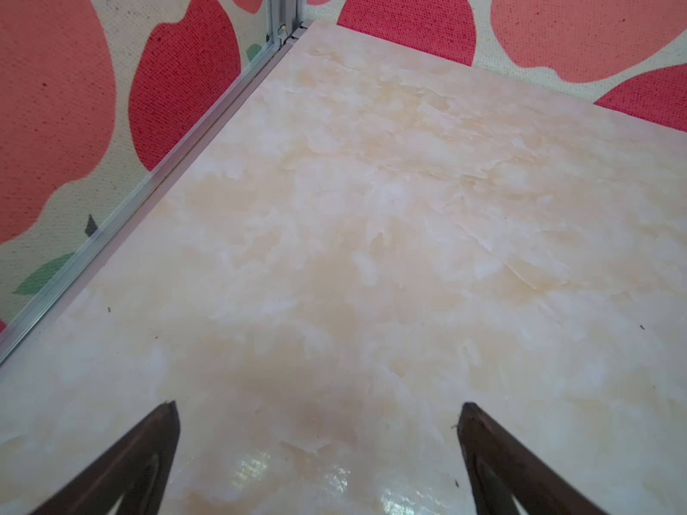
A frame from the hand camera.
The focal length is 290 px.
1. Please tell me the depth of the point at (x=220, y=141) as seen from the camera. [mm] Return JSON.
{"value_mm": 235}
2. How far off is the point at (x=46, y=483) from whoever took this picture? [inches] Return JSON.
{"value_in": 4.7}
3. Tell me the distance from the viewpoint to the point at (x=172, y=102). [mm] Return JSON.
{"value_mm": 260}
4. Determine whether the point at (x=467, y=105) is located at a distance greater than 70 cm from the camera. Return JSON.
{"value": false}
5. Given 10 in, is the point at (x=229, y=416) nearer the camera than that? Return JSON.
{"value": true}
